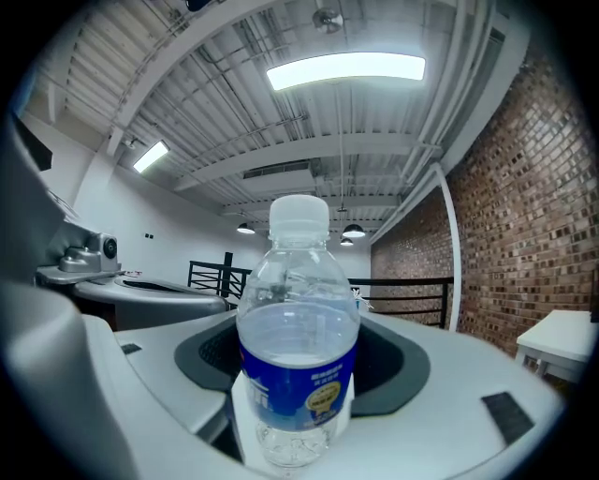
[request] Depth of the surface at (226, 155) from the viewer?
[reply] Around 2.18 m.
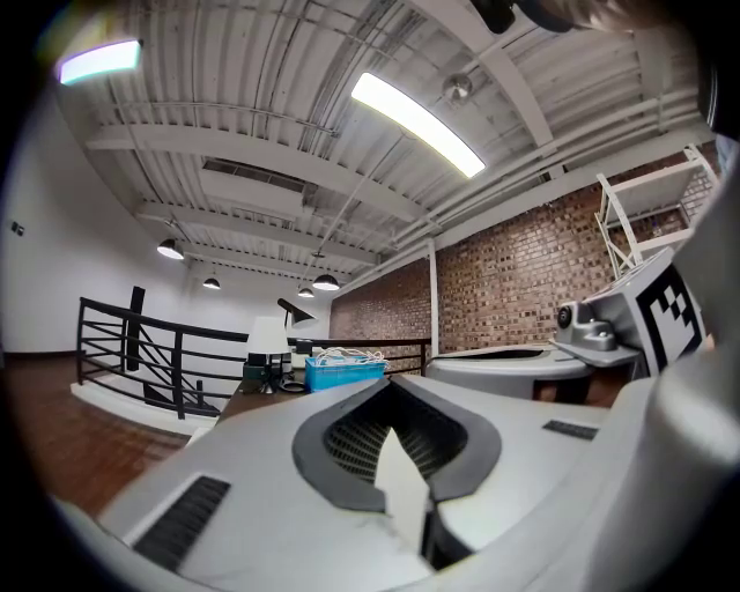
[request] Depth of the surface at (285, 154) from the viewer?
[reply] Around 1.43 m.
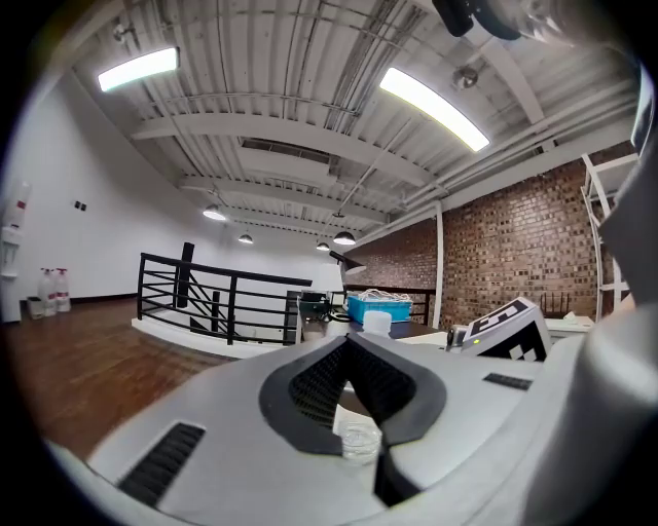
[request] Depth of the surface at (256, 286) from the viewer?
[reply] Around 4.80 m.
